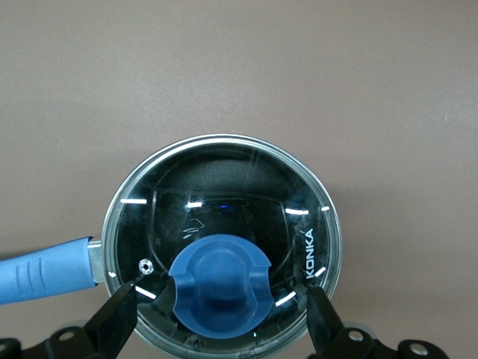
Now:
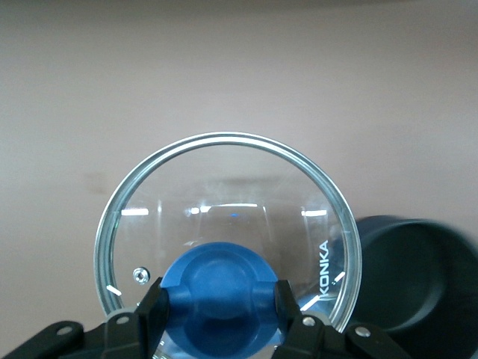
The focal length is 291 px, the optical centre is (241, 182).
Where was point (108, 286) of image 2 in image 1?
moved
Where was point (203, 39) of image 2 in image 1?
out of view
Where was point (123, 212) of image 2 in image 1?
moved
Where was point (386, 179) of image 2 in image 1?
[239, 98]
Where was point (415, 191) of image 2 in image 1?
[277, 116]
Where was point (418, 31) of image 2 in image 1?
out of view
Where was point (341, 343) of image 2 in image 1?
on the gripper
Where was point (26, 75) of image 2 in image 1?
out of view
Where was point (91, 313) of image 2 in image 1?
out of view
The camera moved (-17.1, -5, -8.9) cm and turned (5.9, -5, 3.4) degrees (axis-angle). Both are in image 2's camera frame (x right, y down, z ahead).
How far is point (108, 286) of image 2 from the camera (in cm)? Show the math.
In image 1: it moved, so can't triangulate
Estimated depth ≈ 19.3 cm
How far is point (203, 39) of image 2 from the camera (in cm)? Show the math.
In image 1: out of view, so can't triangulate
Estimated depth ≈ 37.9 cm
